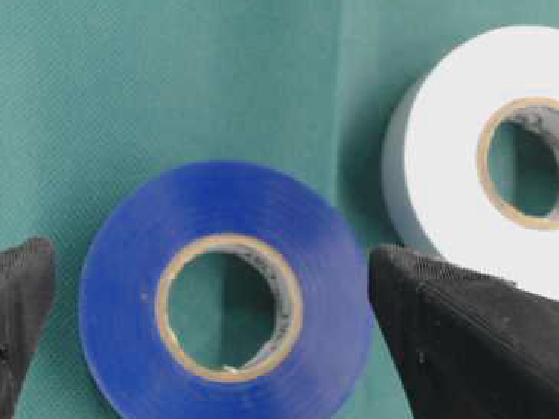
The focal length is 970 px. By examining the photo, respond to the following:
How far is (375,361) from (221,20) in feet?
0.328

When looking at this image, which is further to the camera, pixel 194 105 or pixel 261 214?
pixel 194 105

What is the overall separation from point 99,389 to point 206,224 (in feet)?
0.151

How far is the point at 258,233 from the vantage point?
0.234 metres

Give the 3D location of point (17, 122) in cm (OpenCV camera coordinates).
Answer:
(-6.7, -2.2, 24.3)

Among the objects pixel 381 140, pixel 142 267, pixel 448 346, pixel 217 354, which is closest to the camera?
pixel 448 346

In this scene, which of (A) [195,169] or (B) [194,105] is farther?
(B) [194,105]

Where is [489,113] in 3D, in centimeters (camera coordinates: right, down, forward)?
(5.4, -2.5, 25.7)

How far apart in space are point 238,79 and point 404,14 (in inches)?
2.07

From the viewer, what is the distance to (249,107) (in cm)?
26.0

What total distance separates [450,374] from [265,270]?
111 millimetres

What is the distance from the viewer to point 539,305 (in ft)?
0.404

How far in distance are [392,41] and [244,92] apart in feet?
0.149

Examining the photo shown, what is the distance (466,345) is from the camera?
0.128 meters

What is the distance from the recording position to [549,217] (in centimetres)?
26.8

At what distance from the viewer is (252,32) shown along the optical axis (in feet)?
0.867

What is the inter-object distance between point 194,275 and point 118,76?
0.056 metres

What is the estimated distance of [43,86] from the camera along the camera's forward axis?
0.247m

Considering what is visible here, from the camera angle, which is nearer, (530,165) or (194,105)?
(194,105)

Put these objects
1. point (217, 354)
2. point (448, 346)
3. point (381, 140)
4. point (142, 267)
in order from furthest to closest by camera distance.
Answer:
point (381, 140) → point (217, 354) → point (142, 267) → point (448, 346)

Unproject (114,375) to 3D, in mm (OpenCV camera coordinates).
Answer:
(-37, 38, 218)

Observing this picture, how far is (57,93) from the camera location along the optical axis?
247 mm

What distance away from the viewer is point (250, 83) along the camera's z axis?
262 mm
